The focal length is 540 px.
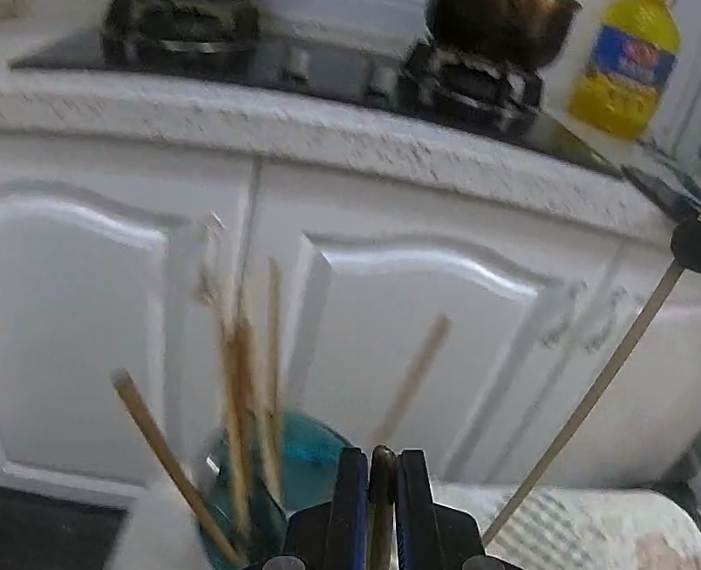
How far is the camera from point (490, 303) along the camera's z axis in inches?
25.67

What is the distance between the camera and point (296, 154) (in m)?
0.501

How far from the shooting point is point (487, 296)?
64.6cm

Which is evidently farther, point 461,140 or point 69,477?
point 69,477

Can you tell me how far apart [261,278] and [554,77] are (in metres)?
0.823

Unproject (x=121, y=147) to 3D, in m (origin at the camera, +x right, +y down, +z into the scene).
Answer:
(-0.230, -0.142, 0.495)

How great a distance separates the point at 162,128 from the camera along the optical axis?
472 millimetres

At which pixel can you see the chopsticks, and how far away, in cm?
[245,407], 30.6 cm

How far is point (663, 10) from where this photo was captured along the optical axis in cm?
84.3

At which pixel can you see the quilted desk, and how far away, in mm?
(594, 538), 457 mm

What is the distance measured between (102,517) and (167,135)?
719 mm

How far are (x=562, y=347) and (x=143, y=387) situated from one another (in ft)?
1.905

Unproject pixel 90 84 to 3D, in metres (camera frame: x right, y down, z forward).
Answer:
(-0.259, -0.205, 0.466)

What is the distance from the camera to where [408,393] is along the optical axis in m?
0.727

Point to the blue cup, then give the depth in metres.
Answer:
(289,468), 0.344 metres

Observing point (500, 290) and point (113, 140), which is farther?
point (500, 290)

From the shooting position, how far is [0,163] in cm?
48.3

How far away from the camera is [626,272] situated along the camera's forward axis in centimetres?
64.3

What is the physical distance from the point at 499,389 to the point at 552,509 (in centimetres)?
27.4

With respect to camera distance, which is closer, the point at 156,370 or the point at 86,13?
the point at 156,370
